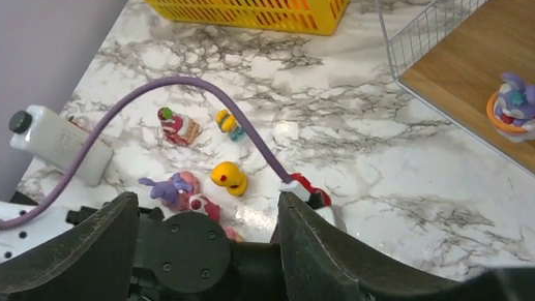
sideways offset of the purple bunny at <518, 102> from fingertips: 27.8 centimetres right
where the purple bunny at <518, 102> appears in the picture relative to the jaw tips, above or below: above
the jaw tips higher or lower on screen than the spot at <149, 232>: higher
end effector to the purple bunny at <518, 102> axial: 18.5 centimetres
